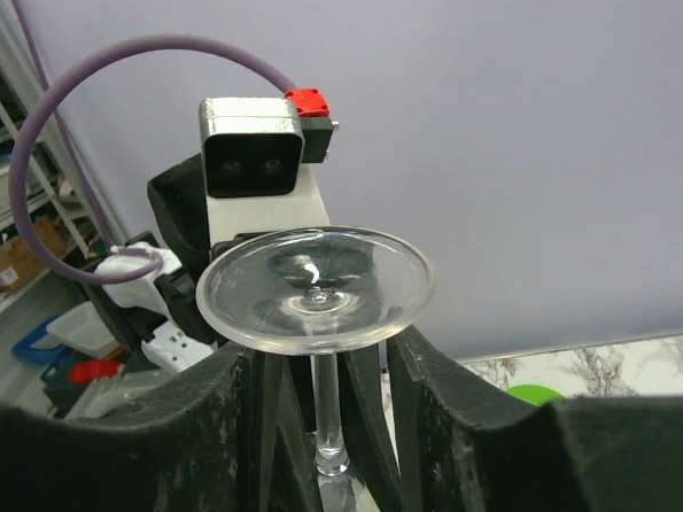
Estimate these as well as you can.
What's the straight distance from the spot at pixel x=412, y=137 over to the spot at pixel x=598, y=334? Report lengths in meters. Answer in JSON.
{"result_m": 0.466}
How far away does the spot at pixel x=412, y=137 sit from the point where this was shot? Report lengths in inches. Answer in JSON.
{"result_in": 24.1}
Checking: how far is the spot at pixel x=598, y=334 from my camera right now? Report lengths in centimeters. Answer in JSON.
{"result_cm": 74.2}
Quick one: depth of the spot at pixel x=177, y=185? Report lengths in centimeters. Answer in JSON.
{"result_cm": 26.6}
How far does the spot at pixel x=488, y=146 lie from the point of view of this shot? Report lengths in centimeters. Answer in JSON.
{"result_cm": 60.8}
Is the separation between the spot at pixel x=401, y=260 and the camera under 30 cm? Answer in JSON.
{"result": true}
